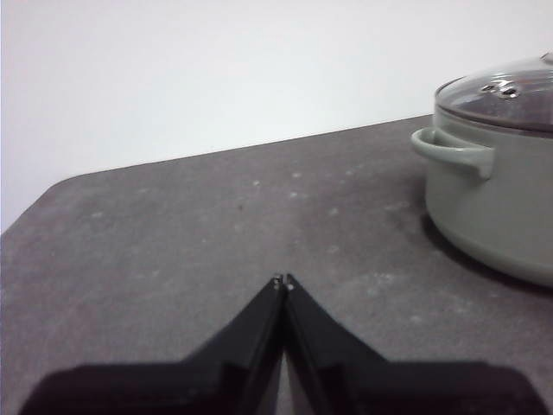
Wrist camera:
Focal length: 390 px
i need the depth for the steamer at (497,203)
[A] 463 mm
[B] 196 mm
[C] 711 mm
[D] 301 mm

[D]

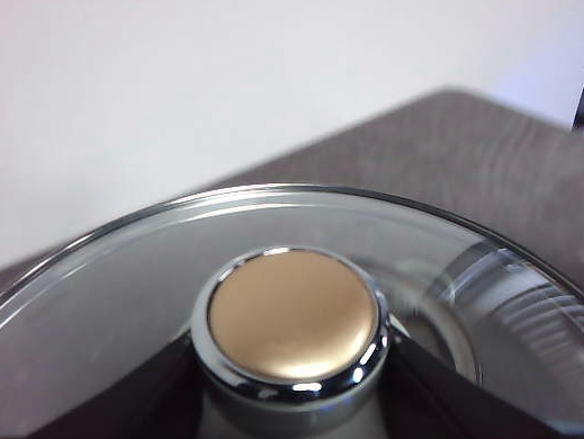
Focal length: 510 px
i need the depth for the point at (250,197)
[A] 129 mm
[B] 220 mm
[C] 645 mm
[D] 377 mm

[B]

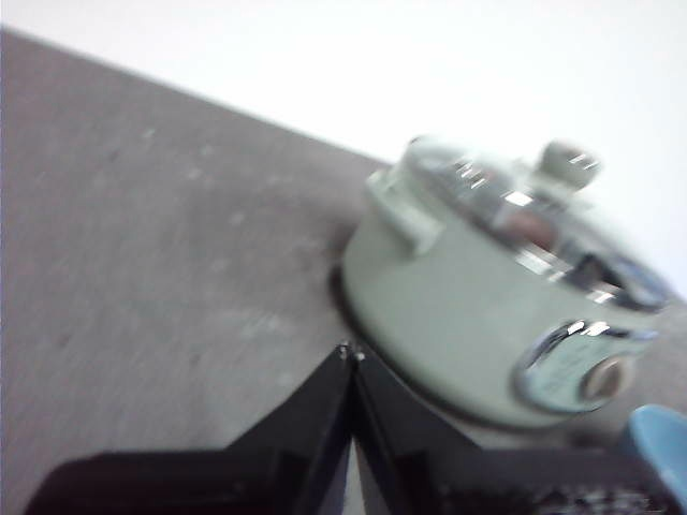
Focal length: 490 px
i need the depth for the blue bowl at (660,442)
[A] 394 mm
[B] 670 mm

[A]

